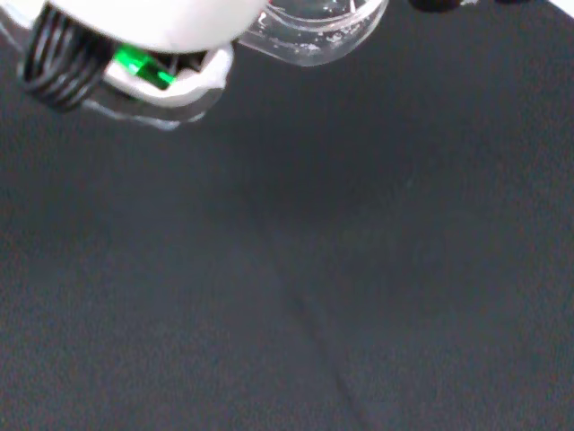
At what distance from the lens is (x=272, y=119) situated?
398 millimetres

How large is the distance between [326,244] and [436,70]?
24.7 cm

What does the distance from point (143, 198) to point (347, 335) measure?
14.2cm

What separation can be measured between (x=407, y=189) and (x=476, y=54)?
0.741ft

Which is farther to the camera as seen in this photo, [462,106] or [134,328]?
[462,106]

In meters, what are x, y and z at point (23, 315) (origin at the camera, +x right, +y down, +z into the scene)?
(-0.125, 0.047, 0.260)

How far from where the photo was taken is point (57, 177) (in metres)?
0.32

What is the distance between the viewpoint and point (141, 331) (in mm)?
266

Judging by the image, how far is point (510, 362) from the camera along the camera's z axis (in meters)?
0.30

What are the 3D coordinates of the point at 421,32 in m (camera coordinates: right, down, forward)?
(0.128, -0.178, 0.536)

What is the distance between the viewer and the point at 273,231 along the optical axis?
12.85 inches

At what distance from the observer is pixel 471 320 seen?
312 mm

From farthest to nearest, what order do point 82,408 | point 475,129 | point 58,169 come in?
point 475,129
point 58,169
point 82,408

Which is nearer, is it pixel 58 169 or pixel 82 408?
pixel 82 408

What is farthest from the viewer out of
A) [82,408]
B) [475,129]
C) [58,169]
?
[475,129]

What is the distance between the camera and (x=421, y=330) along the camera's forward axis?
300mm

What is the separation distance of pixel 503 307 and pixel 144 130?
0.25m

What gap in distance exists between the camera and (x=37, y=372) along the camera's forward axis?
0.800 ft

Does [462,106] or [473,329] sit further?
[462,106]

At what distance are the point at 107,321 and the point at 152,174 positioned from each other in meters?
0.10

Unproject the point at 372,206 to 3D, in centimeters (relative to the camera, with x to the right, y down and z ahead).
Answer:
(5.4, -0.6, 35.8)

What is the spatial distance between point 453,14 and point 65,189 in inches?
17.35

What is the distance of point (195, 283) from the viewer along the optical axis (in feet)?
0.95
